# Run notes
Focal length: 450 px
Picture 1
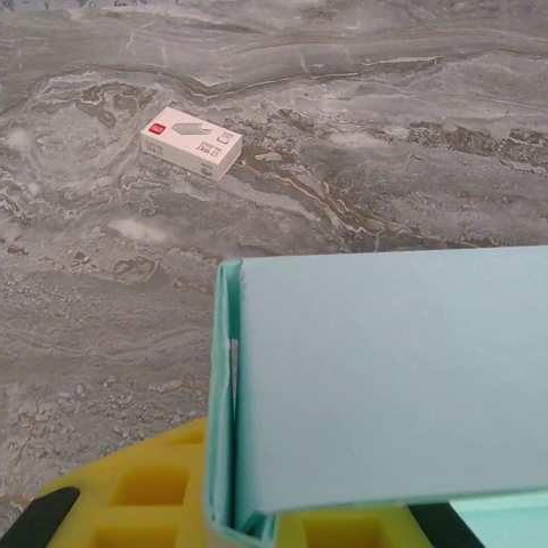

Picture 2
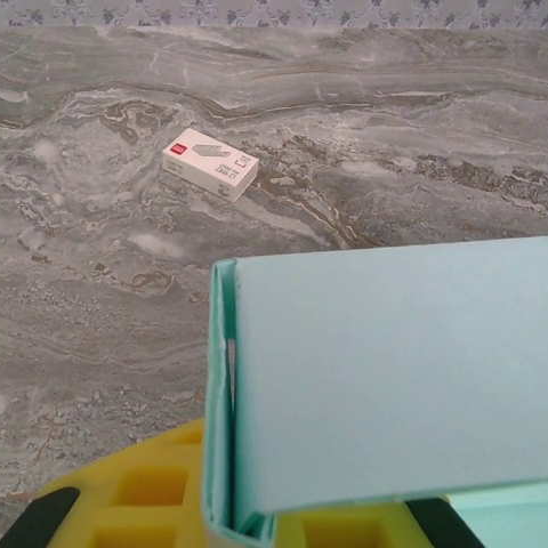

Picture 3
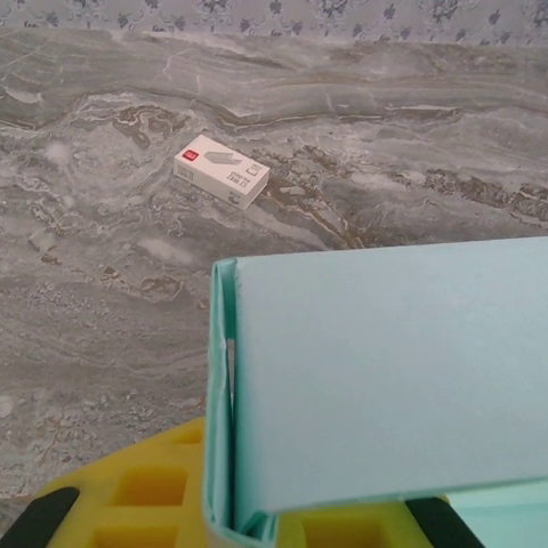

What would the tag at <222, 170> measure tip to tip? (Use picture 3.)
About 58 millimeters.
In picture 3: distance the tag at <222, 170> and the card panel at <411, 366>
About 240 millimeters.
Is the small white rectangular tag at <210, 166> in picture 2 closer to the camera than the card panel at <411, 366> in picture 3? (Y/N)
N.
